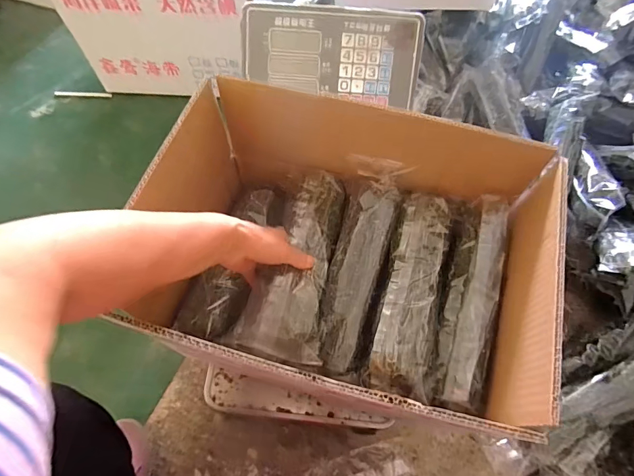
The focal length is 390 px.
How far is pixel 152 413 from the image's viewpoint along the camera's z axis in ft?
2.227

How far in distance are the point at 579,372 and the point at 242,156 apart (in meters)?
0.658

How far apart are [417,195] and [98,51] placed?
2.714 feet

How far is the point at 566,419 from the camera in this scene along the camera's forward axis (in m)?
0.609

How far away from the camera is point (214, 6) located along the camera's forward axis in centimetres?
78.4

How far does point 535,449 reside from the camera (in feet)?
1.985

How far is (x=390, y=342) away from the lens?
1.393 ft

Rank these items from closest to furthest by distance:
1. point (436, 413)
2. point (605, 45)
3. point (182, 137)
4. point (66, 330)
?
point (436, 413)
point (182, 137)
point (66, 330)
point (605, 45)

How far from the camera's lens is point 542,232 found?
0.409 metres

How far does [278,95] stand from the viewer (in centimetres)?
50.3

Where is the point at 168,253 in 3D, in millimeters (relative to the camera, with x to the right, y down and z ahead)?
(-118, 12, 310)

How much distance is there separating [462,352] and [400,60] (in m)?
0.382

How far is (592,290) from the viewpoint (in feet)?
2.394

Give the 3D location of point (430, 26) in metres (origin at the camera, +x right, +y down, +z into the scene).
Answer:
(0.291, -0.543, 0.999)

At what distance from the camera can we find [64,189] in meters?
0.908

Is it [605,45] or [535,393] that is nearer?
[535,393]

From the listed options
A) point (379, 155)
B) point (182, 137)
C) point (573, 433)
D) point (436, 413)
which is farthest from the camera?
point (573, 433)

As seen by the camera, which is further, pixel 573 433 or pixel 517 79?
pixel 517 79

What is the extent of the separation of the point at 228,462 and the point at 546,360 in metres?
0.535

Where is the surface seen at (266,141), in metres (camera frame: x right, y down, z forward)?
(-0.071, -0.134, 0.540)

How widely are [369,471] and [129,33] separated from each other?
3.212ft

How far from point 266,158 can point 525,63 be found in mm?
827

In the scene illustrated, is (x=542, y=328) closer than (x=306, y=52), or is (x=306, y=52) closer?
(x=542, y=328)
